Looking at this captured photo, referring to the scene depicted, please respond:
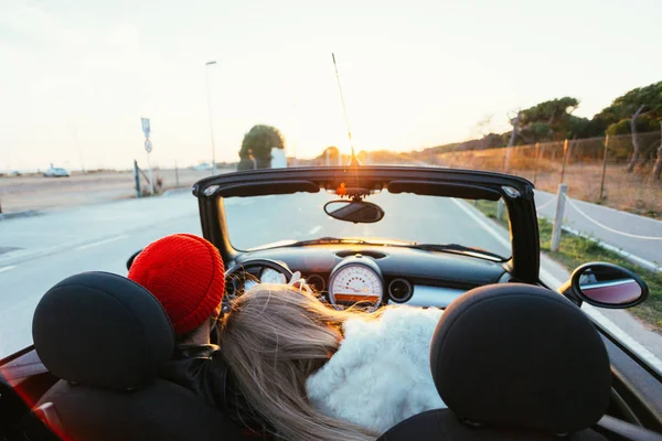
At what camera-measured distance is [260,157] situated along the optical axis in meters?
48.5

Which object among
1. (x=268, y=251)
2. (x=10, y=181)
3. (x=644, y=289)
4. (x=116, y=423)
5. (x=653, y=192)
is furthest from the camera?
(x=10, y=181)

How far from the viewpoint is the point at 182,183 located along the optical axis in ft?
126

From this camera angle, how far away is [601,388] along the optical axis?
83cm

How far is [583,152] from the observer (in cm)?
2030

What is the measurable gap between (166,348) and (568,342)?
38.3 inches

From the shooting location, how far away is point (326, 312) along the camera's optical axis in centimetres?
142

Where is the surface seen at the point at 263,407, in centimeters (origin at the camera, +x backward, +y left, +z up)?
(-122, 20, -55)

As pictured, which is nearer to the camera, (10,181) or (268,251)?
(268,251)

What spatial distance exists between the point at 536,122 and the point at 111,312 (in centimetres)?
5512

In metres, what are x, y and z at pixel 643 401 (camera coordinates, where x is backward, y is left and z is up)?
(-1.42, -1.07, -0.62)

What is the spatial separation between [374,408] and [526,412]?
1.50ft

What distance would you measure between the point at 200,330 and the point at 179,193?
24773 millimetres

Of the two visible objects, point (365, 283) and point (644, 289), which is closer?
point (644, 289)

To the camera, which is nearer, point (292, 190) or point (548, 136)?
point (292, 190)

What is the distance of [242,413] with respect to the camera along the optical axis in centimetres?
127

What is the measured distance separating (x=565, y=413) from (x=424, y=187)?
1.74 metres

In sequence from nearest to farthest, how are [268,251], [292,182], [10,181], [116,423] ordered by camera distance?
1. [116,423]
2. [292,182]
3. [268,251]
4. [10,181]

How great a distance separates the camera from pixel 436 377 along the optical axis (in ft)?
2.96

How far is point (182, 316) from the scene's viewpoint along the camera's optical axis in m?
1.27

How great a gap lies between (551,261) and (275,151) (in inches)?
1487

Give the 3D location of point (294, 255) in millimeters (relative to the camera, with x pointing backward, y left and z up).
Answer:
(-3264, 290, -273)

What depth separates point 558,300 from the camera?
83 centimetres
